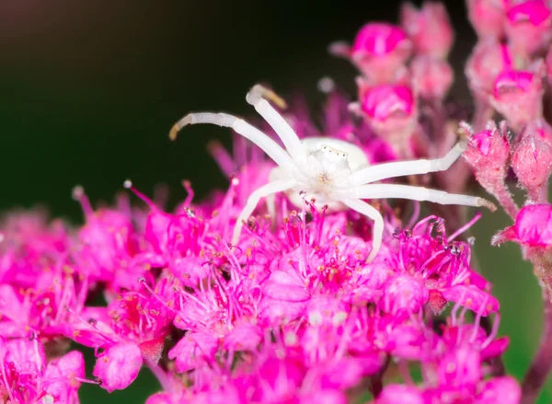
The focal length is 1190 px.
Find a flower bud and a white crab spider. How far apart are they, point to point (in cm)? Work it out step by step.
Flower bud: pixel (376, 51), depth ≈ 7.2 cm
White crab spider: pixel (329, 167), depth ≈ 6.2 cm
Difference in the image plane ≈ 0.8 cm
Depth difference = 7.2 − 6.2 = 1.0 cm
Total distance = √(difference in the image plane² + depth difference²) = √(0.8² + 1.0²) = 1.3 cm
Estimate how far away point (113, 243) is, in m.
0.069
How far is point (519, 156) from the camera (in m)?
0.061
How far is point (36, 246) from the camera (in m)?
0.077
